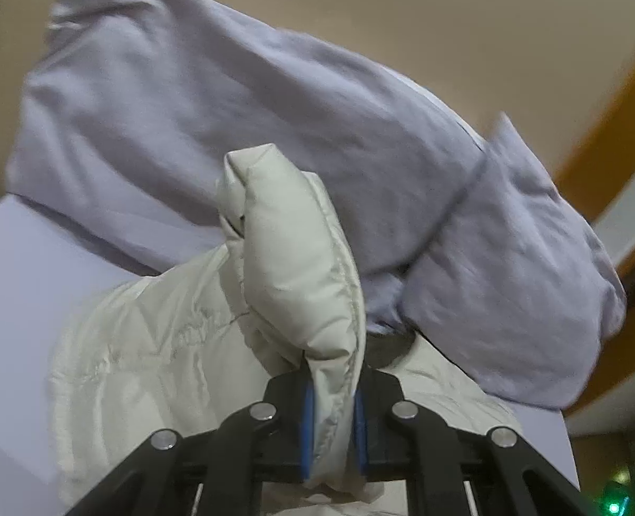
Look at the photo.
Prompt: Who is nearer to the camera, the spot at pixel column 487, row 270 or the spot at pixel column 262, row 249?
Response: the spot at pixel column 262, row 249

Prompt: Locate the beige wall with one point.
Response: column 439, row 5

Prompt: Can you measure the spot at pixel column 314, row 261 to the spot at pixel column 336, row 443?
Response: 0.057 m

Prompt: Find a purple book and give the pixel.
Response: I can't answer that: there isn't a purple book in the photo.

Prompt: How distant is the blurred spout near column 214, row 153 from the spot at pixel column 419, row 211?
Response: No blurred spout in view, so I can't say.

